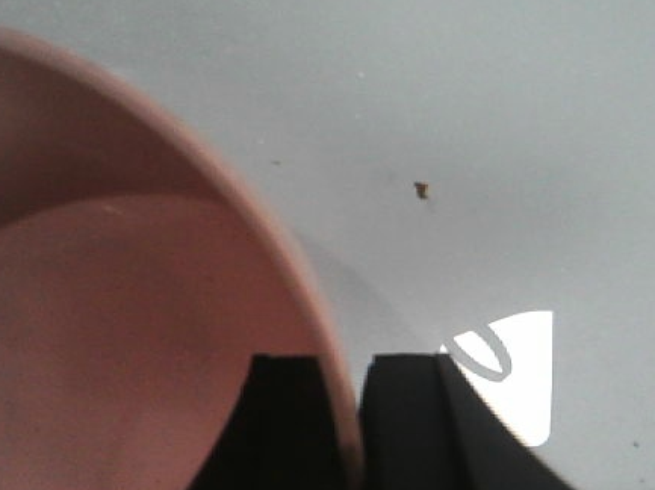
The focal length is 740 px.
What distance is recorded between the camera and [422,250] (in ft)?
0.549

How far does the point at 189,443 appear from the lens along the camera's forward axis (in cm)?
15.7

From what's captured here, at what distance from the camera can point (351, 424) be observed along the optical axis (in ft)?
0.317

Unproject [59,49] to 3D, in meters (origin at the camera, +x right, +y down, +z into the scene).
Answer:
(-0.056, -0.041, 0.155)

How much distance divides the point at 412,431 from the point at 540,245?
87mm

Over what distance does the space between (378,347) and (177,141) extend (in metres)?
0.064

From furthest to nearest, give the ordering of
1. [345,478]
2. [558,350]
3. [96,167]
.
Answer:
[558,350]
[96,167]
[345,478]

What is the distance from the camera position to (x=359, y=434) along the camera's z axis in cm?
9.6

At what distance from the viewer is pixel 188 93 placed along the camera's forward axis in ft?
0.532

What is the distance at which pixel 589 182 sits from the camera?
6.48 inches

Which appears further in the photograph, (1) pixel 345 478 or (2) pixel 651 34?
(2) pixel 651 34

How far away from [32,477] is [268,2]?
0.111 m

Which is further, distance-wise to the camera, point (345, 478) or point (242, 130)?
point (242, 130)

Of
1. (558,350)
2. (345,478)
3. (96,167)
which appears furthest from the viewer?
(558,350)

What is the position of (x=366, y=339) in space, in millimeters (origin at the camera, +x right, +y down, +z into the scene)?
(9, 22, 171)

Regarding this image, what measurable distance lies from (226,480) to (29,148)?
0.087 m

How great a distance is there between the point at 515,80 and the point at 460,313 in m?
0.054

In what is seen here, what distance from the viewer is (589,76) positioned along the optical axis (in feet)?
0.529

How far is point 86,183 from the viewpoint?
15.1 cm

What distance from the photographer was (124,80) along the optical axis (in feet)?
0.518

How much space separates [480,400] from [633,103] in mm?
96

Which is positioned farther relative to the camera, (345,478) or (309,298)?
(309,298)

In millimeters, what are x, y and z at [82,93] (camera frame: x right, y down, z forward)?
(-45, -28, 136)
